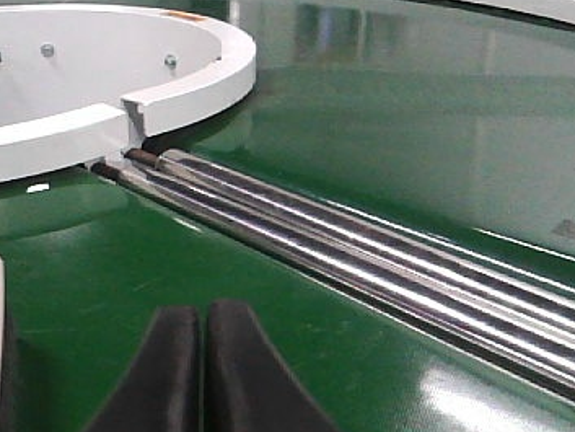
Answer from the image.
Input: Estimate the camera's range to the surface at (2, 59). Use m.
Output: 1.087 m
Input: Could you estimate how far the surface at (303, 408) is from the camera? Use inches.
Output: 3.5 in
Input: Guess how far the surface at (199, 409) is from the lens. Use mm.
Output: 104 mm
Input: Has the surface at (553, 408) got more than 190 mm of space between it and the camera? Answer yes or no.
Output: yes
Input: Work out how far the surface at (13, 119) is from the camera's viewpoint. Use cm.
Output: 111.8 cm
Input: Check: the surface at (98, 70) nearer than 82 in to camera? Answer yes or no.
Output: yes
